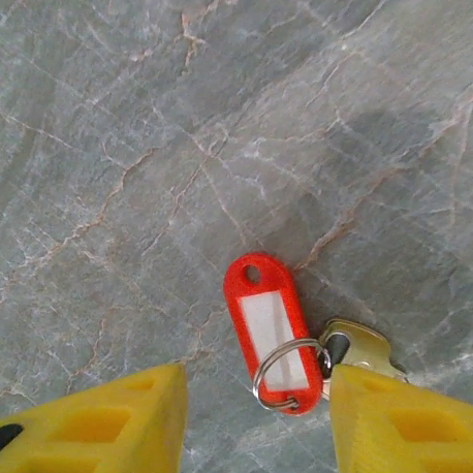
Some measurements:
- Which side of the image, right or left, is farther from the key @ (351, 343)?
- Left.
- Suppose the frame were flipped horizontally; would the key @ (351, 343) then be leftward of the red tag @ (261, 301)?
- Yes.
